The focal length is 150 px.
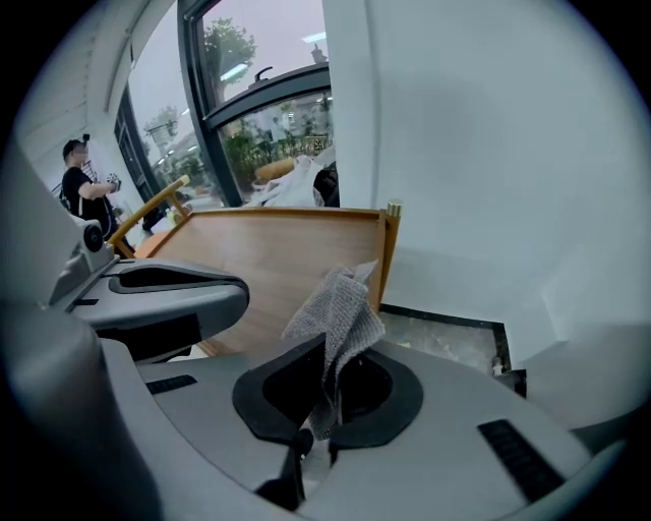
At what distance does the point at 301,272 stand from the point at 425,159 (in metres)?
0.389

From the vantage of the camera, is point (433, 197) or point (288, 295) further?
point (433, 197)

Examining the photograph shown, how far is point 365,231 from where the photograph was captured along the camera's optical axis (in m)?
0.247

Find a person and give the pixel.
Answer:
[87, 192]

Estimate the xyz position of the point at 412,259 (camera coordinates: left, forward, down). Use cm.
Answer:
(-28.8, 51.8, 0.6)

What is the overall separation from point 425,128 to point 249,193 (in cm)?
115.3

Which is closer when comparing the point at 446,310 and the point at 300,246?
the point at 300,246

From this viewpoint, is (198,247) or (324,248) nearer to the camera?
(324,248)

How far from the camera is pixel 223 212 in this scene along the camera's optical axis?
0.376 meters

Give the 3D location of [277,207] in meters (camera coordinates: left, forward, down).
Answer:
(0.125, 0.326, -0.116)

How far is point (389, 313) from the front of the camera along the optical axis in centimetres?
79.1

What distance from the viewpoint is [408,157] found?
316 millimetres

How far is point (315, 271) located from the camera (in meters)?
0.205

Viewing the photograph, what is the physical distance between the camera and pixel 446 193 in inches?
13.35

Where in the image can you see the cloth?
[342,311]

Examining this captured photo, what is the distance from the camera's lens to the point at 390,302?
28.70 inches

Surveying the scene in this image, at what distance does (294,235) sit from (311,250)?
2.16 inches

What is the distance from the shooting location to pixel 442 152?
0.908 feet

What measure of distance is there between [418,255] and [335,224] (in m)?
0.377
